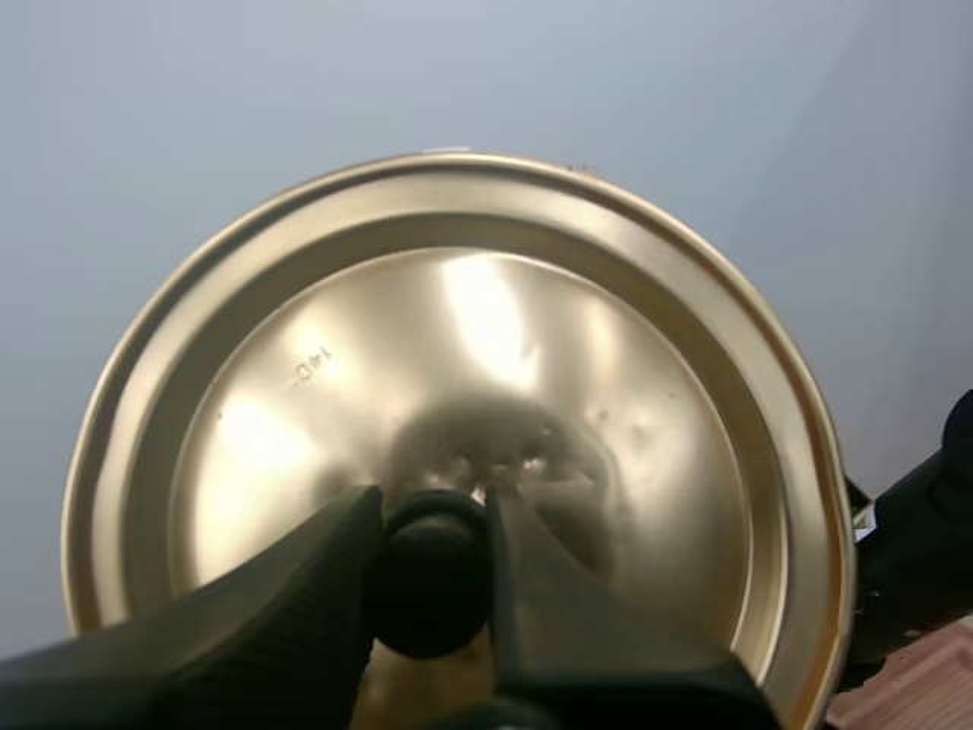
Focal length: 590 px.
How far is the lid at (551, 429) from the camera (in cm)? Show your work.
Physical size ≈ 16.2 cm
Endpoints: (107, 369), (839, 468)
Size in pixels = √((839 − 107)² + (468 − 369)²) = 739 px
Distance = focal length × physical size ÷ size in pixels = 590 × 16.2 ÷ 739 = 12.9 cm
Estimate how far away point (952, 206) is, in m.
0.551
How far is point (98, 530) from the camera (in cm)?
13.5
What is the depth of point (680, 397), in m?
0.136
